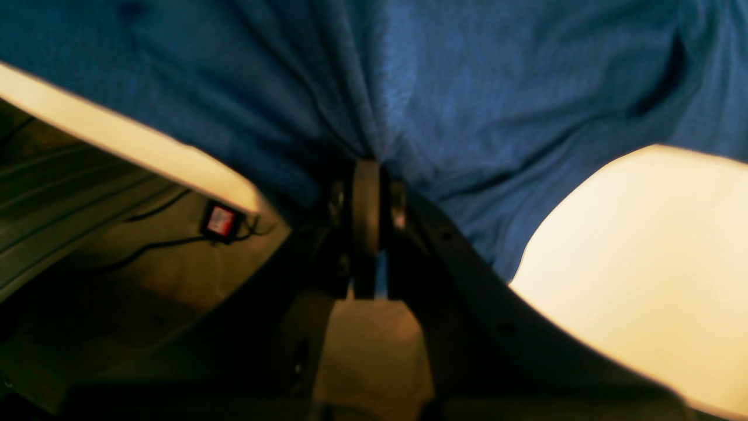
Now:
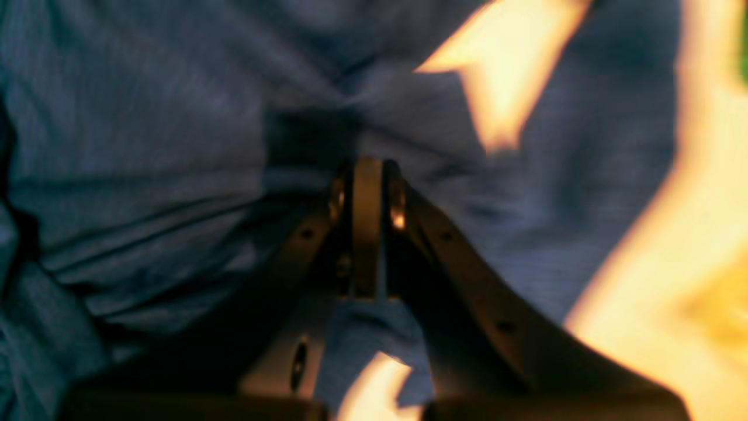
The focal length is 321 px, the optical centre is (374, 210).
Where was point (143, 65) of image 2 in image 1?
out of view
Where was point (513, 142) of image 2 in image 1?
out of view
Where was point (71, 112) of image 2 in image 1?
out of view
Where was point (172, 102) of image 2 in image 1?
out of view
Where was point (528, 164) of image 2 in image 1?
out of view
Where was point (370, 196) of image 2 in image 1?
moved
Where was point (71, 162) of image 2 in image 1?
out of view
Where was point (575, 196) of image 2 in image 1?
out of view
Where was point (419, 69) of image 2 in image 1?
out of view
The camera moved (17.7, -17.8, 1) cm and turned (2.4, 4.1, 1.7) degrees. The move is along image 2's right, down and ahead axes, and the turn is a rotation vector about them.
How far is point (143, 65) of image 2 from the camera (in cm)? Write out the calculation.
Same point in image 1: out of view, so can't triangulate
Depth by eye ~ 11.1 cm
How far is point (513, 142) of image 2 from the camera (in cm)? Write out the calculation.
Same point in image 1: out of view, so can't triangulate
Depth by eye ~ 14.1 cm
